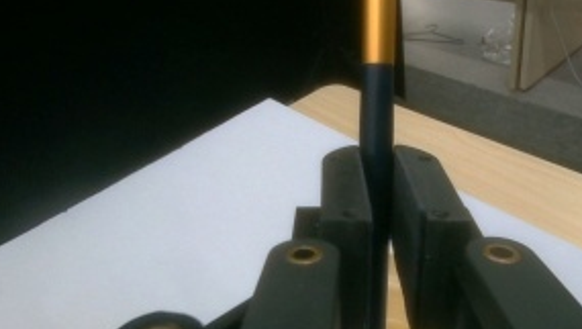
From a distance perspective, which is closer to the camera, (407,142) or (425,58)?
(407,142)

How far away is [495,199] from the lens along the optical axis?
1.202 feet

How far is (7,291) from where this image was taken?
376 mm

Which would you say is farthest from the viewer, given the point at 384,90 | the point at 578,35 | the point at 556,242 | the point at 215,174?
the point at 578,35

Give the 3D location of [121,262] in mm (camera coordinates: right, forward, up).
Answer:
(-135, 374, -79)

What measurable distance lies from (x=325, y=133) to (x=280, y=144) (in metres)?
0.05

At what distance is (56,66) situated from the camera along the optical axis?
2.222 feet

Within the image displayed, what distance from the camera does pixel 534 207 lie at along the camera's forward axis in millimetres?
349

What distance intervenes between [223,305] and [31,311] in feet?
0.49

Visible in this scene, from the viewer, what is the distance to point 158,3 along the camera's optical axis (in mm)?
757

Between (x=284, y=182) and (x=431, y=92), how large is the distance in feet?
5.12

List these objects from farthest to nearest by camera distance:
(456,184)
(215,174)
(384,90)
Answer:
(215,174)
(456,184)
(384,90)

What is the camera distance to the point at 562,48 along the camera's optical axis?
1713 mm

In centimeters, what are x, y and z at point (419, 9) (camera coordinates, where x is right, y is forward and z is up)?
(71.1, 236.7, 85.7)

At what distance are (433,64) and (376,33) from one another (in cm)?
205.3

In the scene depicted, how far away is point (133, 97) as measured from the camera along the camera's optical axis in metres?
0.78

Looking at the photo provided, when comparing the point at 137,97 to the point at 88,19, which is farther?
the point at 137,97

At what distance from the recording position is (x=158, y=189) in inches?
17.41

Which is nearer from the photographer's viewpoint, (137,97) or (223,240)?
(223,240)

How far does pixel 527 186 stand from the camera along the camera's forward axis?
0.37 m

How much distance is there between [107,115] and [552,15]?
5.191ft

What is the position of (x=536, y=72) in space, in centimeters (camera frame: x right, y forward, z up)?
(97.9, 167.2, 36.7)

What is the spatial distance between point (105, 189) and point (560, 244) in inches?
16.03
